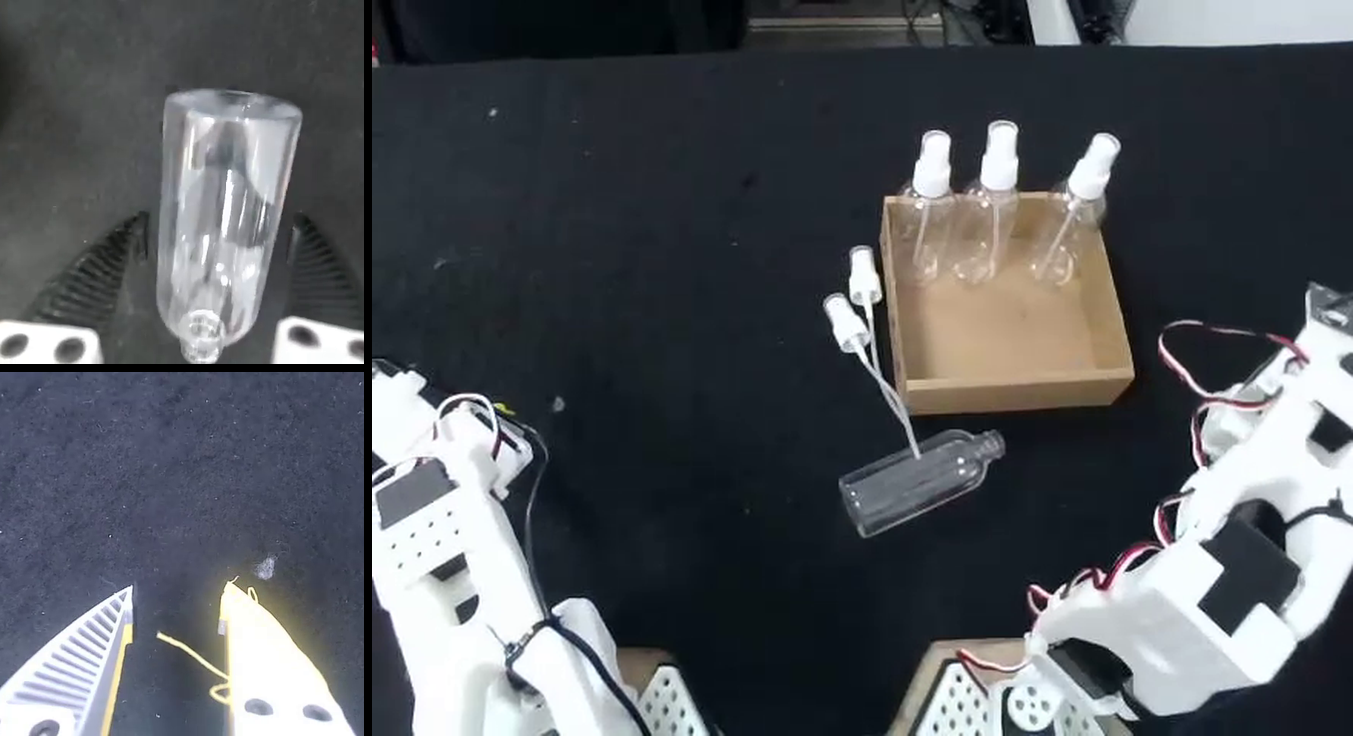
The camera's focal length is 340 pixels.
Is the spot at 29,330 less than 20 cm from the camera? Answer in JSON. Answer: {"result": true}
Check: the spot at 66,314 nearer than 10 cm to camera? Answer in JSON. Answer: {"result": true}
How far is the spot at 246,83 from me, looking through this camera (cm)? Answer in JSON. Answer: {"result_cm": 12.1}
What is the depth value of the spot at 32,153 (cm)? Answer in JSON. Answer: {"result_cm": 13.7}
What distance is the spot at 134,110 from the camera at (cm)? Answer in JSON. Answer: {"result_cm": 12.7}
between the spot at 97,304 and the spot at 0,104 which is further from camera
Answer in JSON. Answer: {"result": "spot at 0,104"}
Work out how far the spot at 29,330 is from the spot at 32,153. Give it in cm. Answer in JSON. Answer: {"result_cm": 7.8}
